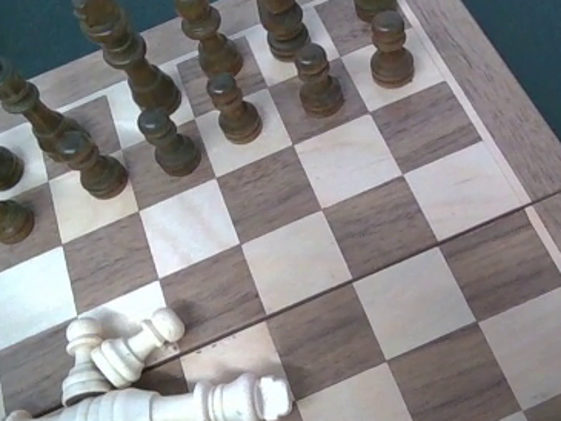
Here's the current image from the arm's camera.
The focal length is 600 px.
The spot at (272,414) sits 17.1 centimeters from the camera.
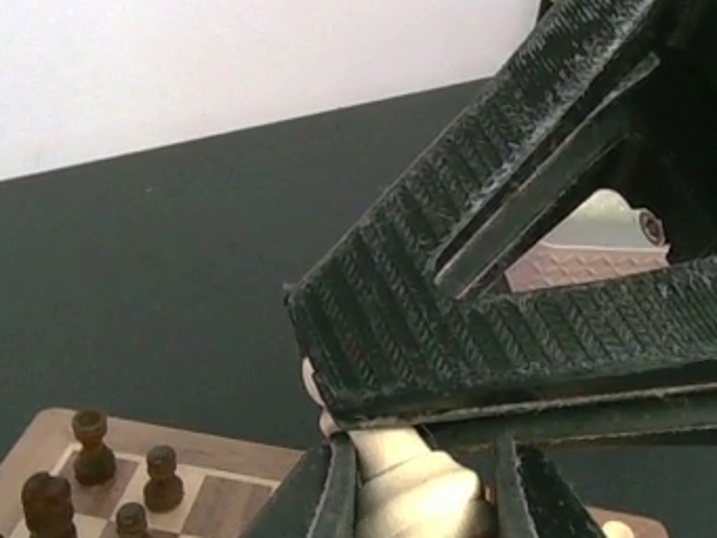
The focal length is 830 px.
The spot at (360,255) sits 8.9 centimeters from the camera.
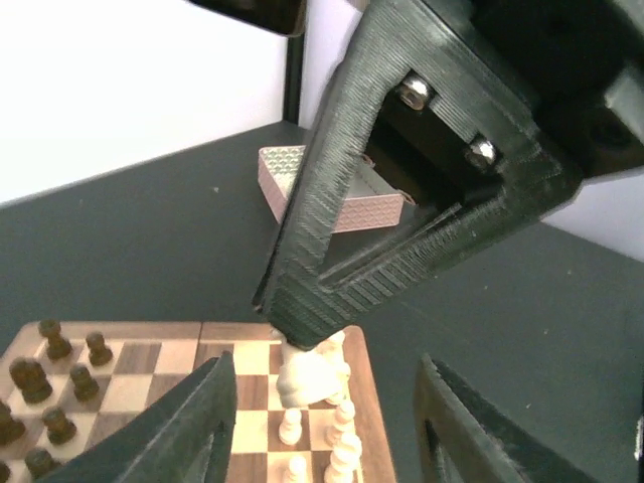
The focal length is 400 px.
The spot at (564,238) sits 58.7 centimeters from the camera.
